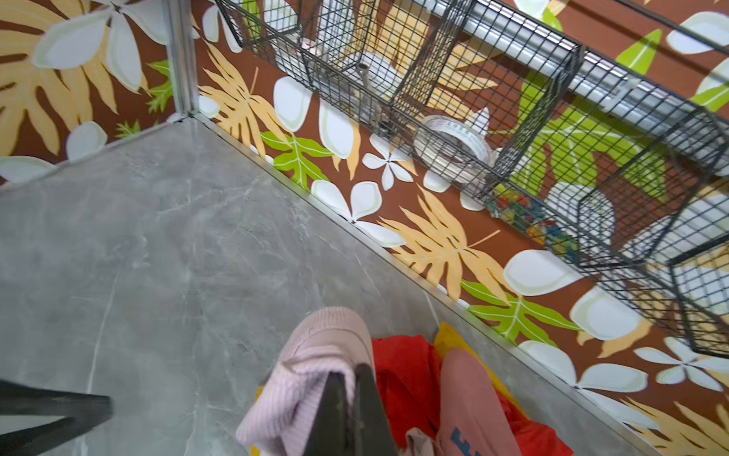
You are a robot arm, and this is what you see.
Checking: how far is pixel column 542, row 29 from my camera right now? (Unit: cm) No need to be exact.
29 cm, roughly.
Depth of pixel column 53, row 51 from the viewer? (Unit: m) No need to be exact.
Somewhere near 0.41 m.
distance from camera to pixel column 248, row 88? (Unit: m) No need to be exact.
Roughly 0.56 m from the viewpoint.
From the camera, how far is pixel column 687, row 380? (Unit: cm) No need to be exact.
46 cm, roughly.
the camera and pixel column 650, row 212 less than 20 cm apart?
no
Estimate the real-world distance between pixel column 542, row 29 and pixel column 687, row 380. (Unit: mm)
About 515 mm.
